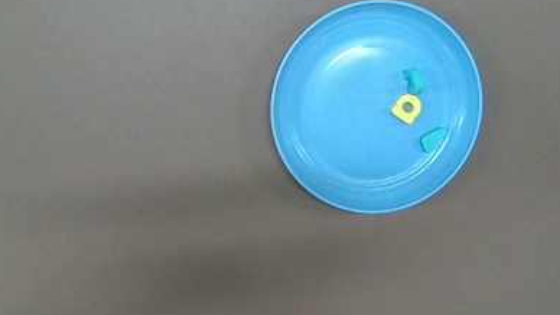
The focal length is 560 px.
Please work out how wide the blue plate is. In m, please.
0.20
the depth at the blue plate, in m?
0.54
